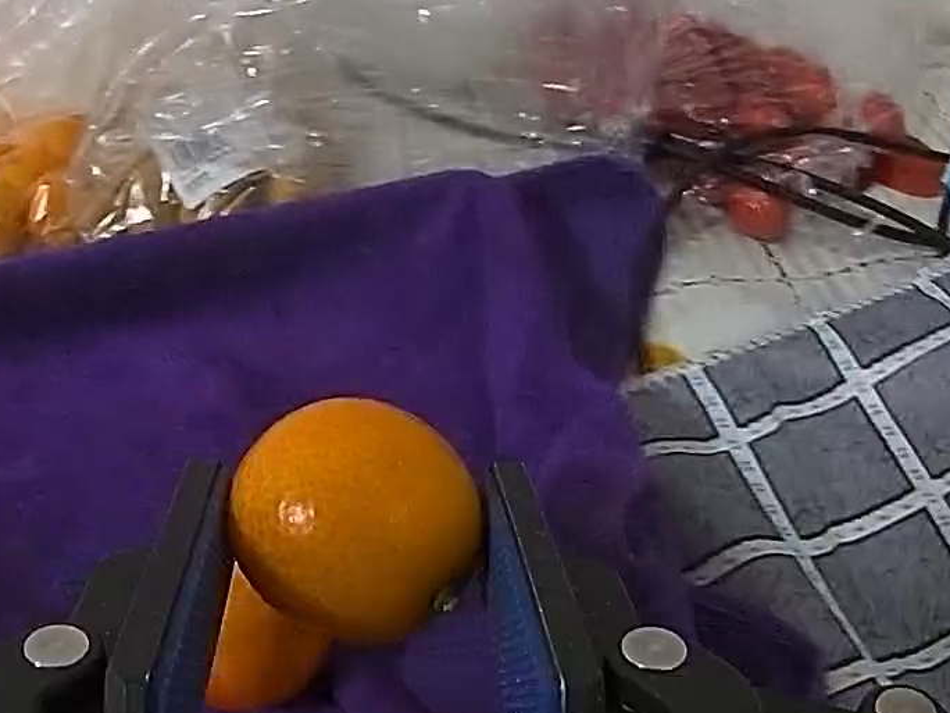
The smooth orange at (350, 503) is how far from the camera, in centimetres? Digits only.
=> 10.2
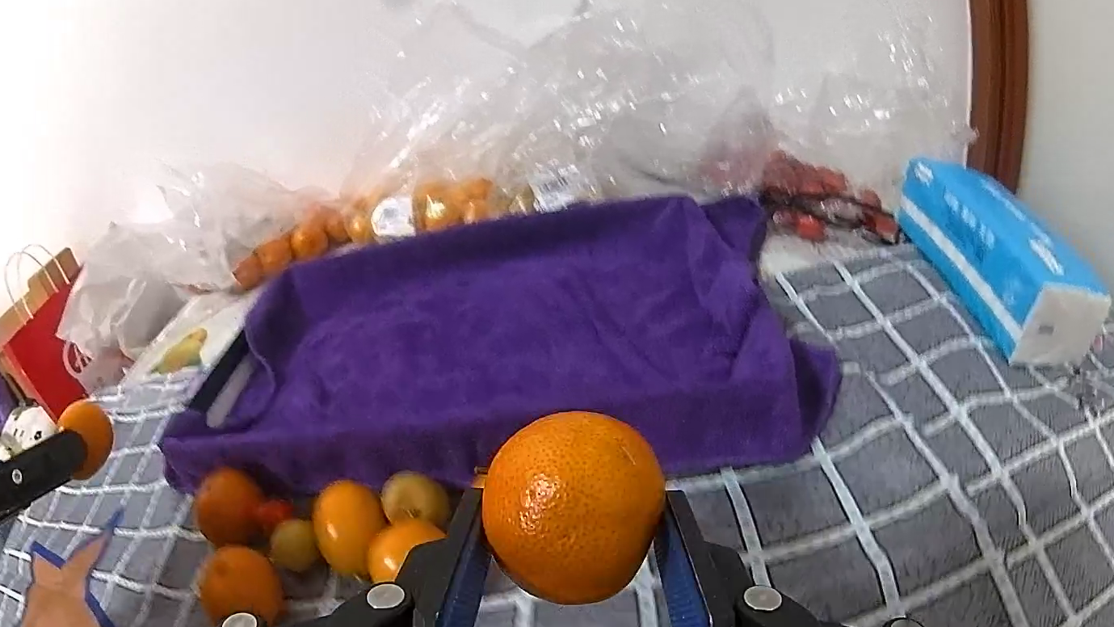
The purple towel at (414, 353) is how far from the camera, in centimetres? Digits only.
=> 28.8
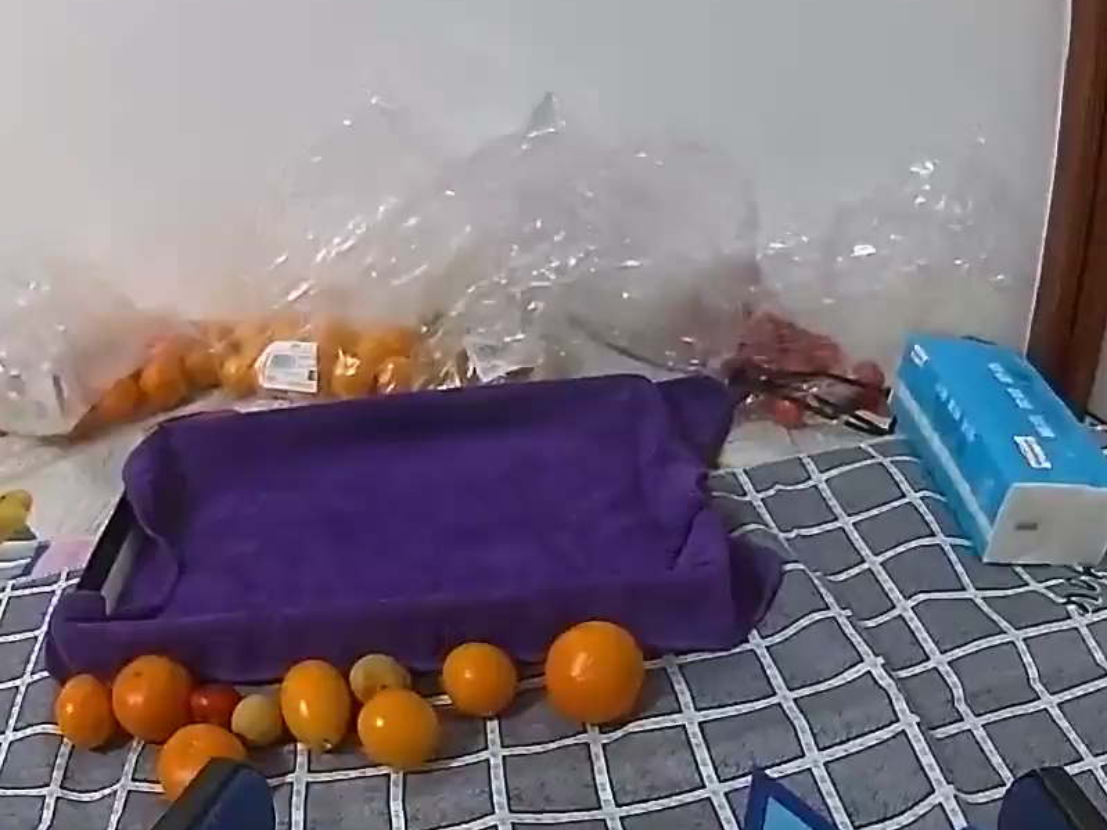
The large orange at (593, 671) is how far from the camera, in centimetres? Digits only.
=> 34.2
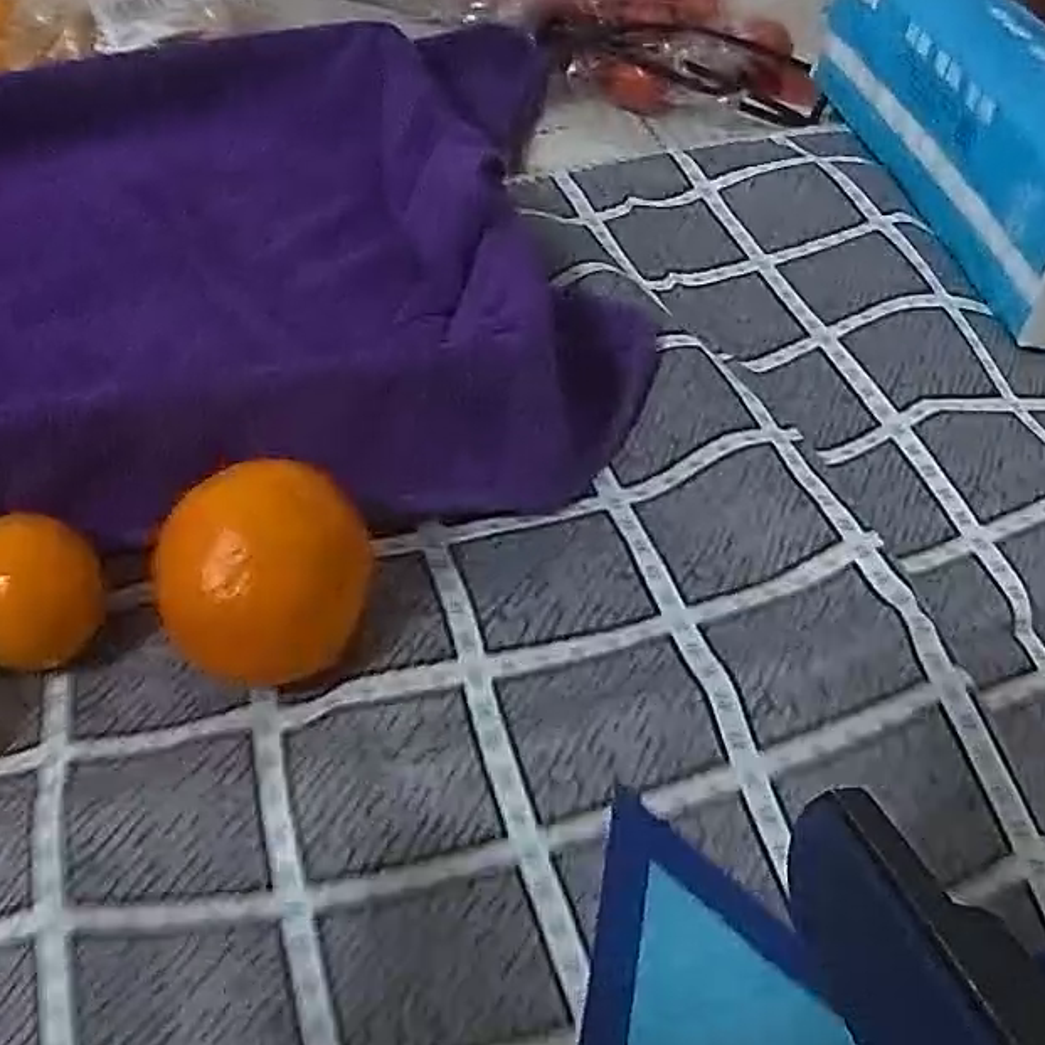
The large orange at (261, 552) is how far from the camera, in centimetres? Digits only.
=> 18.3
